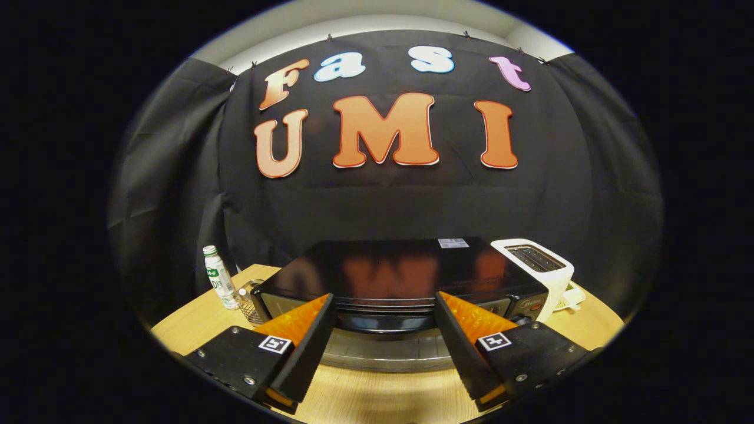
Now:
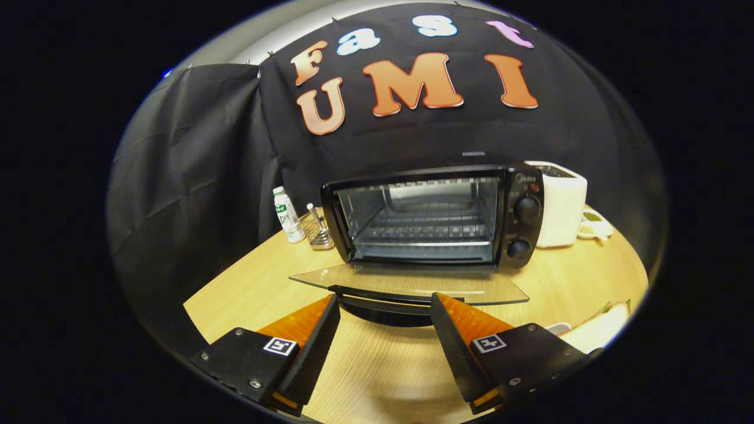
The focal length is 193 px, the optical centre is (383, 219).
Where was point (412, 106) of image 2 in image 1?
[379, 160]
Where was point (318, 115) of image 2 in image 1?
[272, 153]
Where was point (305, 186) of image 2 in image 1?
[247, 234]
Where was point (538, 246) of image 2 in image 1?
hidden
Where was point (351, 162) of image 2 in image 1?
[298, 216]
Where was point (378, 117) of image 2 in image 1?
[337, 168]
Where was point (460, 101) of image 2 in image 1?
[435, 159]
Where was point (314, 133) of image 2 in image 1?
[264, 175]
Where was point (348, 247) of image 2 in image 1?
hidden
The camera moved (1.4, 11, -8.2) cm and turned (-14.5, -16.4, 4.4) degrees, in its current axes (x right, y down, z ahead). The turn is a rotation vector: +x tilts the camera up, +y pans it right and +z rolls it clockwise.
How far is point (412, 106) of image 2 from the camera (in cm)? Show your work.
Match in image 1: (379, 160)
Lens distortion: too large to triangulate
Depth by eye ≈ 56.4 cm
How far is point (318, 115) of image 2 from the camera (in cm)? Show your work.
Match in image 1: (272, 153)
Lens distortion: too large to triangulate
Depth by eye ≈ 69.5 cm
